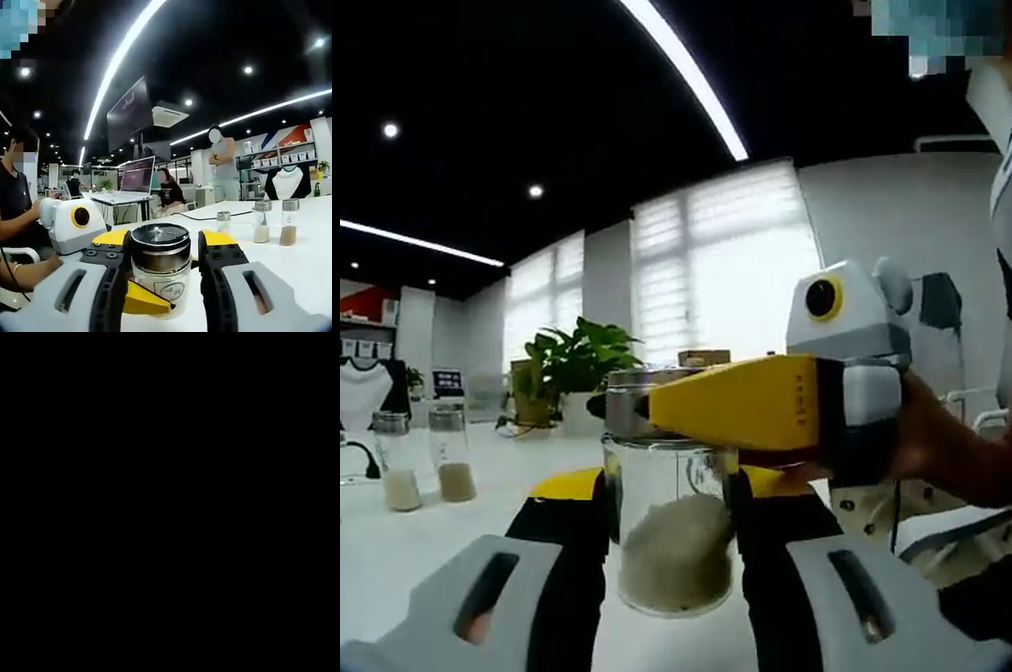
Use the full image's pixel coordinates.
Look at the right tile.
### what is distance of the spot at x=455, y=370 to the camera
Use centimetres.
Close to 268.6cm.

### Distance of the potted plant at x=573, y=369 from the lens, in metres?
It's roughly 0.867m from the lens.

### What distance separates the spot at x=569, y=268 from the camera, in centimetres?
341.6cm, roughly.

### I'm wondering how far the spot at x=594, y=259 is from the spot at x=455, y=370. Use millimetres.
roughly 2054mm

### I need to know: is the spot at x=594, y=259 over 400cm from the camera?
no

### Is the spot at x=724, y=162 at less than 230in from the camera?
yes

